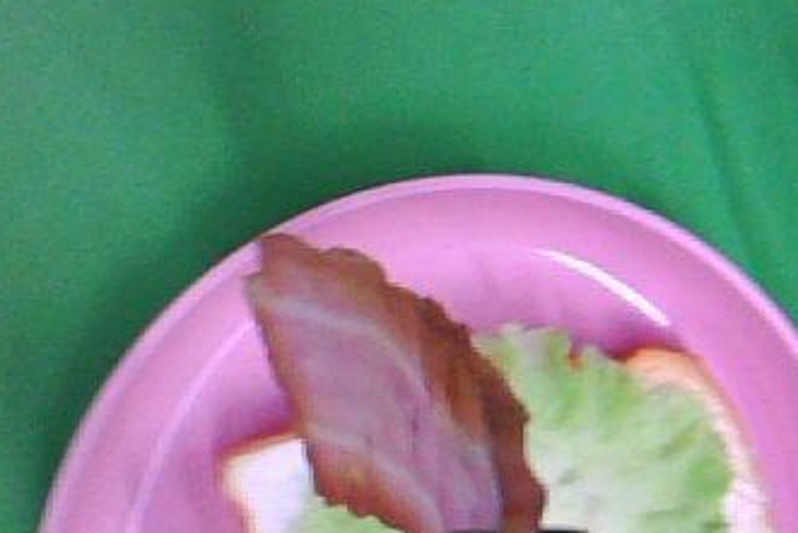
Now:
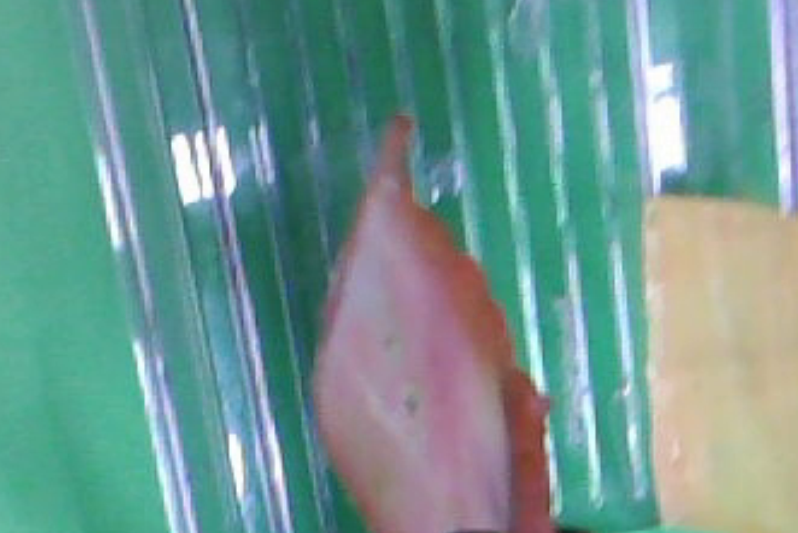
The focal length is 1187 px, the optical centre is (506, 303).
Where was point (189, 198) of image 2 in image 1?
out of view
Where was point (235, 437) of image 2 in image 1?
out of view
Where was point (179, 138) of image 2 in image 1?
out of view
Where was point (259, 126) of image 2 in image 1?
out of view
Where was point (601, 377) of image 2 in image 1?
out of view
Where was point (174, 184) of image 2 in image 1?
out of view
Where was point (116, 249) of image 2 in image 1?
out of view
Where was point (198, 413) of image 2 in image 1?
out of view
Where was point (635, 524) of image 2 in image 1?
out of view
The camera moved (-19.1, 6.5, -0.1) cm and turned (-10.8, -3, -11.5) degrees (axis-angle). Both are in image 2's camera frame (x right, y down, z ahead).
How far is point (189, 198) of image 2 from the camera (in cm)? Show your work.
In image 1: out of view, so can't triangulate
Depth by eye ≈ 27.3 cm
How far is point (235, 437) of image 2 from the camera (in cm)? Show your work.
In image 1: out of view, so can't triangulate
Depth by eye ≈ 28.4 cm
